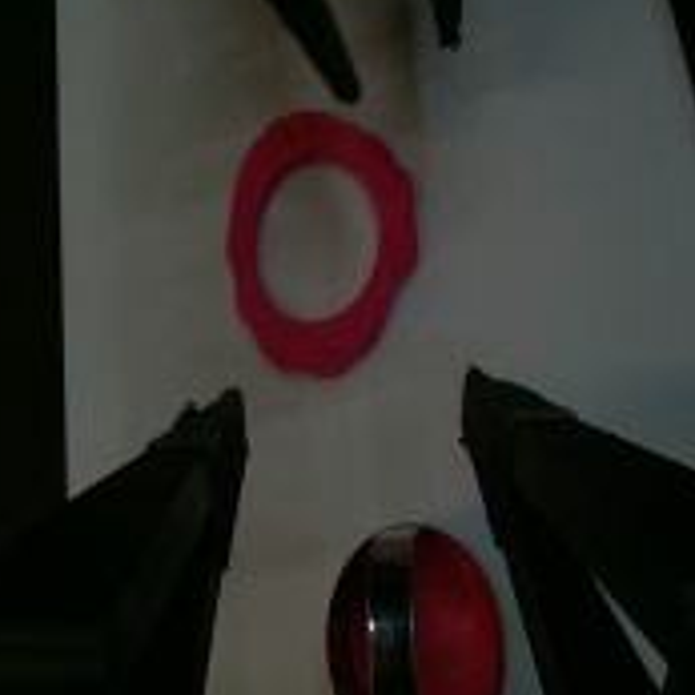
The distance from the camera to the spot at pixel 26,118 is 295 mm.
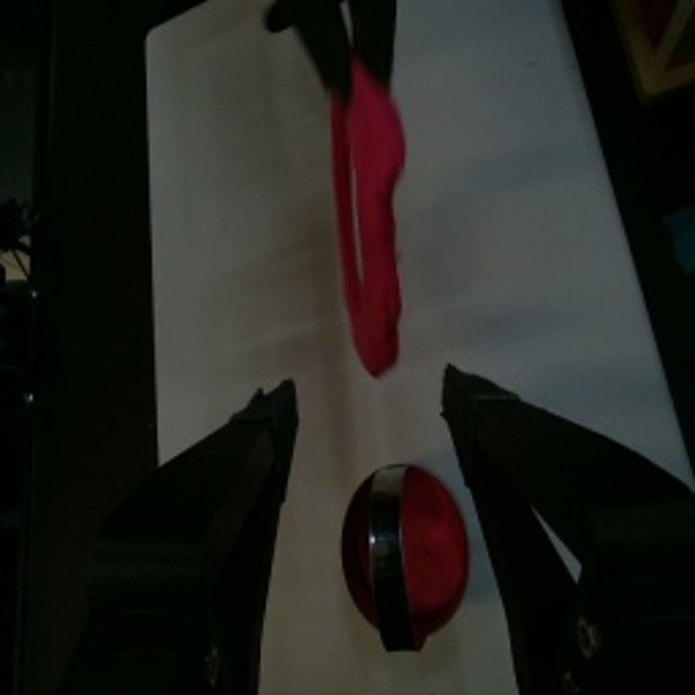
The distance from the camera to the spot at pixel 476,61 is 230 mm.
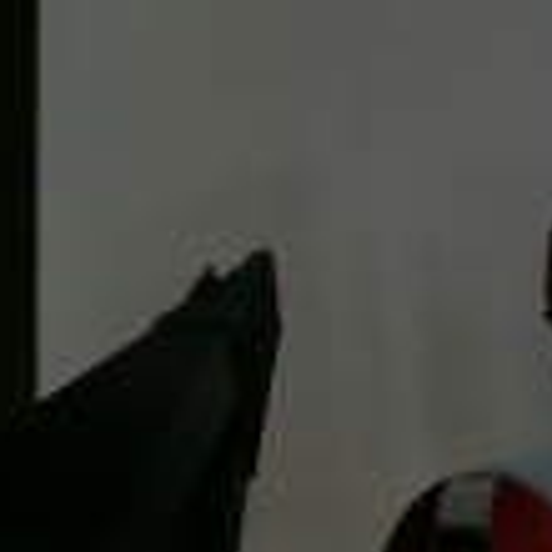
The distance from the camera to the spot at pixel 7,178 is 279 mm.
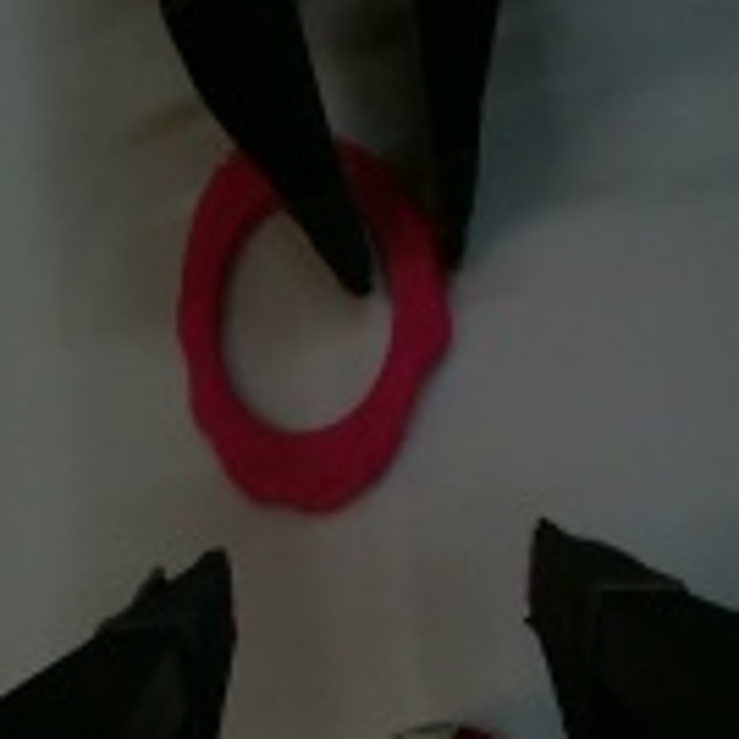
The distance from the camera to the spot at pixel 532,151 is 231 mm.
